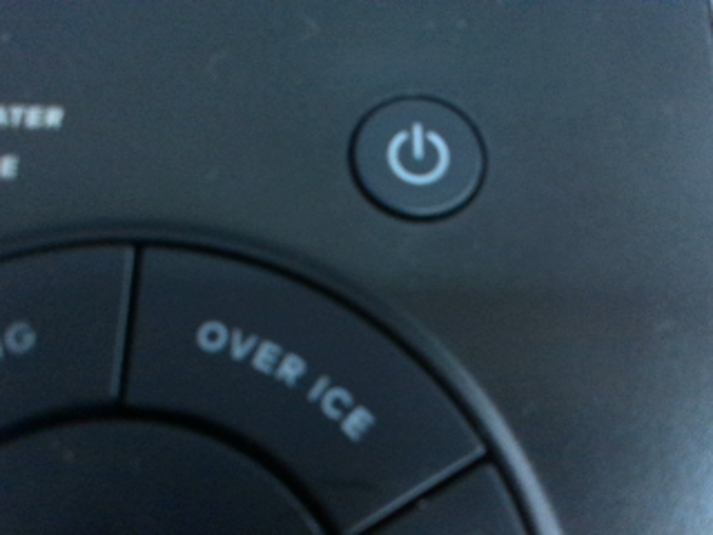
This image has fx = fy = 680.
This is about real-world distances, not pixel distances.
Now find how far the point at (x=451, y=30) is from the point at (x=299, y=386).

Taking depth into account, the point at (x=299, y=386) and the point at (x=451, y=30) are 3.7cm apart.

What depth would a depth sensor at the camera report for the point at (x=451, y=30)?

The point at (x=451, y=30) lies at roughly 6.6cm from the camera.

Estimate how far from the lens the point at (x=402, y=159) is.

In this image, the depth of the point at (x=402, y=159) is roughly 6.1cm.

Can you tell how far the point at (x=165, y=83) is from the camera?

The point at (x=165, y=83) lies at roughly 6.2cm from the camera.

